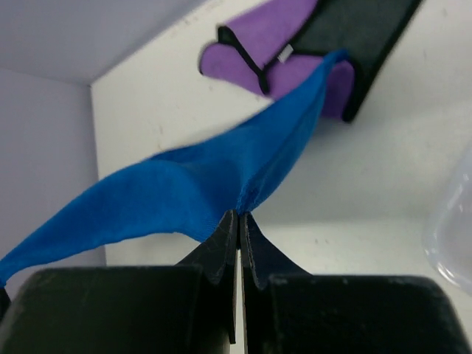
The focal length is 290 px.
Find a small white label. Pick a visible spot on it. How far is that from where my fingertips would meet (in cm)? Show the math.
Where the fingertips would meet: at (239, 216), depth ≈ 14.9 cm
Small white label: at (287, 51), depth ≈ 40.6 cm
Forward = object depth - fingertip depth = 40.6 - 14.9 = 25.7 cm
Right of the fingertips ≈ 6.6 cm
Down from the fingertips ≈ -20.1 cm
Distance = √(forward² + right² + down²) = √(25.7² + 6.6² + (-20.1)²) = 33.3 cm
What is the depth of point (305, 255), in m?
0.416
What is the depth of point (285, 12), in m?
0.406
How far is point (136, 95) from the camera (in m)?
0.675
